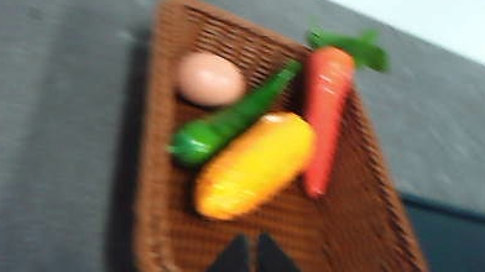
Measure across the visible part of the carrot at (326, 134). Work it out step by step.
Real size ≈ 12.8 cm
Opposite edges: (323, 195), (331, 48)
Size in the image = sqrt((331 - 323)^2 + (195 - 48)^2) = 147 px
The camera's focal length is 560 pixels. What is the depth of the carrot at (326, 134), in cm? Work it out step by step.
Depth = focal length * real size / size in the image = 560 * 12.8 / 147 = 48.8 cm
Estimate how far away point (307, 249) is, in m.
0.410
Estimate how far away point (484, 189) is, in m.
0.638
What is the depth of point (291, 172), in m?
0.407
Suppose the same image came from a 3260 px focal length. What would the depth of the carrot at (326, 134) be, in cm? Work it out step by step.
Depth = focal length * real size / size in the image = 3260 * 12.8 / 147 = 283.9 cm
